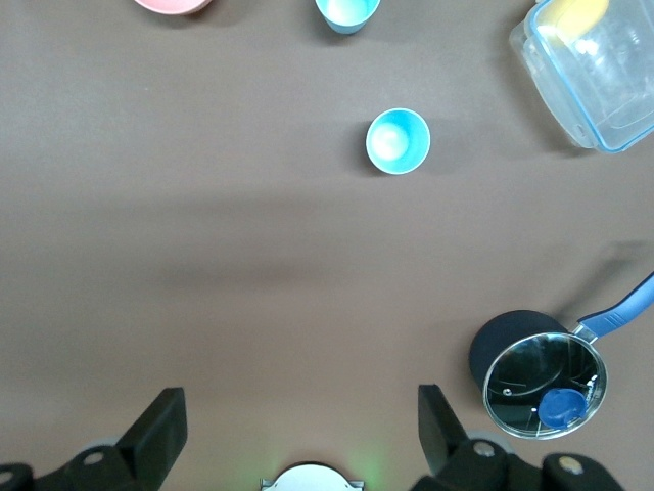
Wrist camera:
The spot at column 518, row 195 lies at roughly 565 millimetres from the camera.
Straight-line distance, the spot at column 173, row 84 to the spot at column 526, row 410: 677 millimetres.
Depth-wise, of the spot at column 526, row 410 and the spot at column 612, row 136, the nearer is the spot at column 612, row 136.
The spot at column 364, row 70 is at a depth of 527 millimetres.
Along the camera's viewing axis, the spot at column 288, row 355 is 639 millimetres out.
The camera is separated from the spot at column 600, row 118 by 482 millimetres.
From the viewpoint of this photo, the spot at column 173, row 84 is 536 millimetres away.
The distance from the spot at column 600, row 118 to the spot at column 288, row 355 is 544 millimetres.
